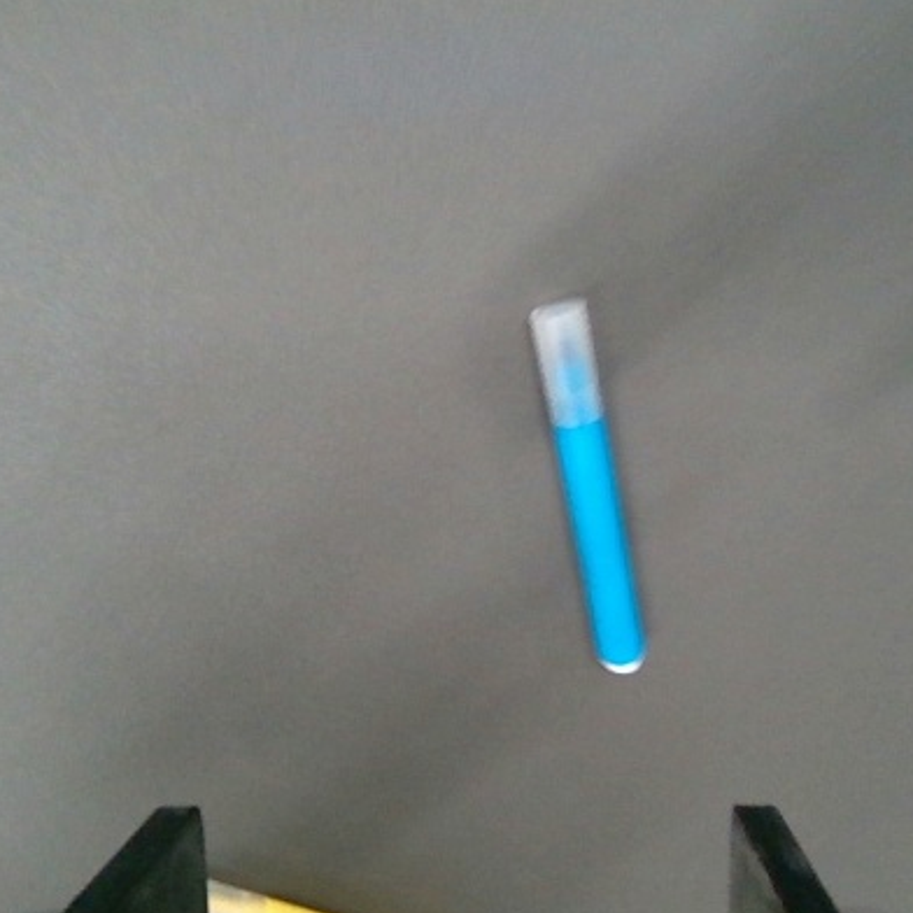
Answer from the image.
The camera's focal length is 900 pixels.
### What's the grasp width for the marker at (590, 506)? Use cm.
1.8 cm

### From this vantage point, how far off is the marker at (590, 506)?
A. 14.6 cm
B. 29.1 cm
B

